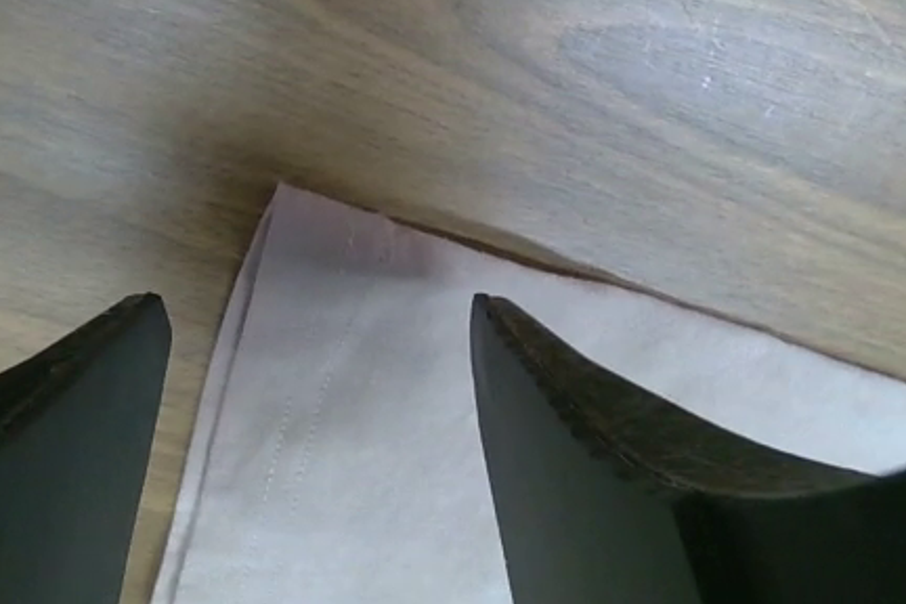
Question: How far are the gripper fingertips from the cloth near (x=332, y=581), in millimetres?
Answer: 88

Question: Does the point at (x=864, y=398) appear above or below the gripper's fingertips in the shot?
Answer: below

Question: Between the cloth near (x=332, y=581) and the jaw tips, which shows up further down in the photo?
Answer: the cloth near (x=332, y=581)

